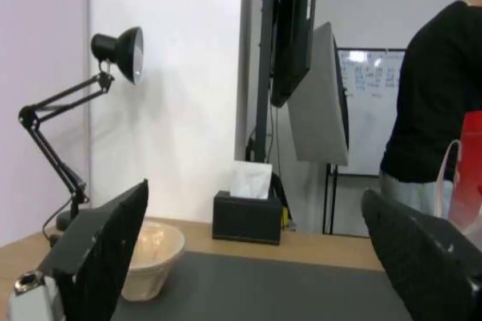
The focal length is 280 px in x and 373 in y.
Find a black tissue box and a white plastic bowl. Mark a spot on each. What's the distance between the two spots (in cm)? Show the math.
Black tissue box: at (241, 219), depth ≈ 79.7 cm
White plastic bowl: at (161, 242), depth ≈ 59.2 cm
Offset across the image ≈ 18.0 cm
Depth offset = 79.7 - 59.2 = 20.5 cm
Straight-line distance = √(offset across the image² + depth offset²) = √(18.0² + 20.5²) = 27.3 cm
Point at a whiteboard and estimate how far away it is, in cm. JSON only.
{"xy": [370, 71], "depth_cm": 257.7}
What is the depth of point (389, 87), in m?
2.574
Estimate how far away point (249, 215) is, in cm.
79.4
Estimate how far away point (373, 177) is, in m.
2.734
